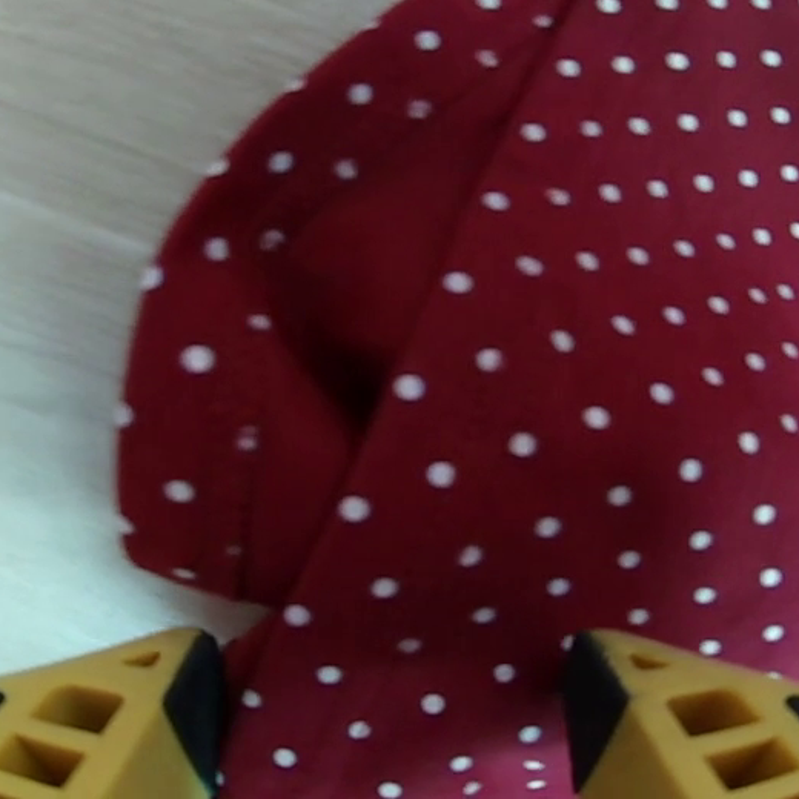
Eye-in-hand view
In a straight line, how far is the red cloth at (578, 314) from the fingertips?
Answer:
6.5 centimetres.
